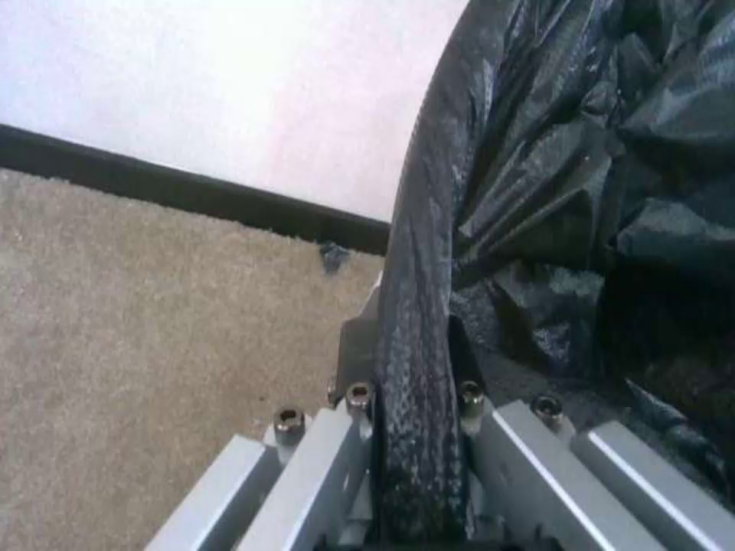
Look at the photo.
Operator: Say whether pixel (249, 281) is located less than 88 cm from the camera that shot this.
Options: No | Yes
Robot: Yes
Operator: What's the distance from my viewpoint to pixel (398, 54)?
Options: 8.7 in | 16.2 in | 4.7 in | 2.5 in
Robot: 16.2 in
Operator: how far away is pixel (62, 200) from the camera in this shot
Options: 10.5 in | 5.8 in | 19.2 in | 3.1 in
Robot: 19.2 in
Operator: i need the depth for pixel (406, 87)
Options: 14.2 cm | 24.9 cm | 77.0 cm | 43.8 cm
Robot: 43.8 cm
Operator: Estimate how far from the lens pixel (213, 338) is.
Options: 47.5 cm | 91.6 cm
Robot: 47.5 cm
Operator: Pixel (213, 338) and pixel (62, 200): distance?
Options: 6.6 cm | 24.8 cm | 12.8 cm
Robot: 24.8 cm
